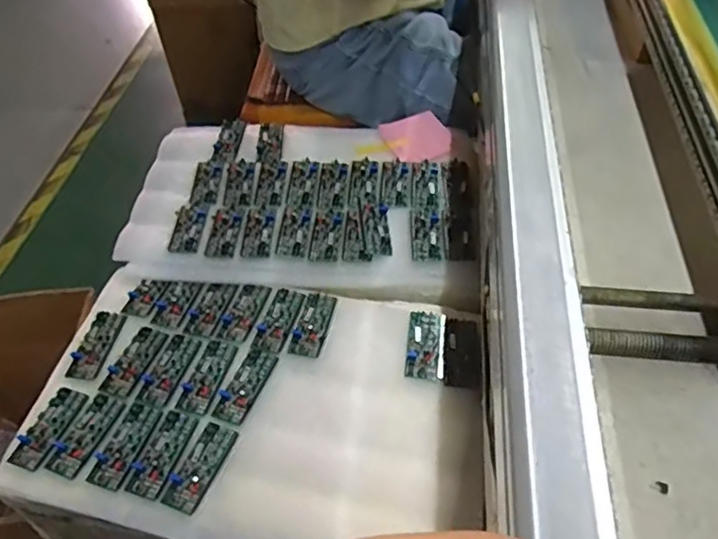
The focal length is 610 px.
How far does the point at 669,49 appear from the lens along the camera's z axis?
624mm

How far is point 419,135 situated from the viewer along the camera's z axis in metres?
0.857

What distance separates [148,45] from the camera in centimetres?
230.1

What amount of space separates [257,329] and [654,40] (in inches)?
21.16

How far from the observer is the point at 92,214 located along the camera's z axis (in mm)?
1788

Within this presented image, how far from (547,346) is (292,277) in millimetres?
392

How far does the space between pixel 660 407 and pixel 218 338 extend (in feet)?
1.402

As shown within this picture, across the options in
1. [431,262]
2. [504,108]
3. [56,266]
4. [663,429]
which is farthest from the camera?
[56,266]

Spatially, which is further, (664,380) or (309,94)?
(309,94)

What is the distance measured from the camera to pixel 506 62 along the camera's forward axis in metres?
0.571

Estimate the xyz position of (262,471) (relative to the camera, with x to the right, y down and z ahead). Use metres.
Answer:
(-0.088, 0.186, 0.558)

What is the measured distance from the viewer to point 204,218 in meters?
0.755

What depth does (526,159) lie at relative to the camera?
0.480m

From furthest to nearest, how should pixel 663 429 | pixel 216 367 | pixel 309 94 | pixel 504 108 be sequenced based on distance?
pixel 309 94, pixel 216 367, pixel 504 108, pixel 663 429

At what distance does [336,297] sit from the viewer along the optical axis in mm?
692

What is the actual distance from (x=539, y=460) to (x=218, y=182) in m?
0.599

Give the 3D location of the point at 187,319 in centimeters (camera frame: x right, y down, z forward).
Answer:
(-19.0, 5.5, 67.3)

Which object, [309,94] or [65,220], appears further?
[65,220]

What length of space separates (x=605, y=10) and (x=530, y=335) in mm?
731

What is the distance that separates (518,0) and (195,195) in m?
0.451

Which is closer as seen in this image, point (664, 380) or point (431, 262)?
point (664, 380)

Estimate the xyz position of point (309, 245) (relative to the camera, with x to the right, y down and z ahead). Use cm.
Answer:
(-5.8, -2.9, 72.1)

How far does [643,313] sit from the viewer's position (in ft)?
1.727
